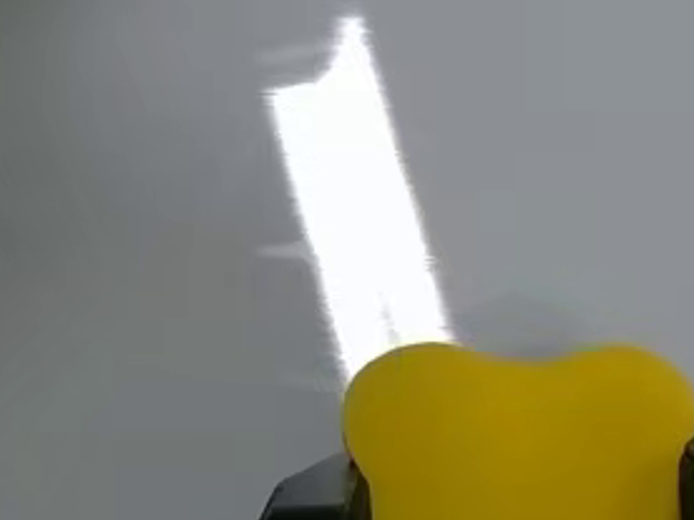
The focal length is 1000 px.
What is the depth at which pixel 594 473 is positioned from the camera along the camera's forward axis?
8.7 cm

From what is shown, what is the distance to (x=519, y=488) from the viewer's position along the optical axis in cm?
8.6

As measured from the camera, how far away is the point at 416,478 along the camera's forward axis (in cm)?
8.8

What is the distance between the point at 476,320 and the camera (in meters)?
0.124

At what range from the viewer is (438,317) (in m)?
0.124

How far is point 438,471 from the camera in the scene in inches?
3.47
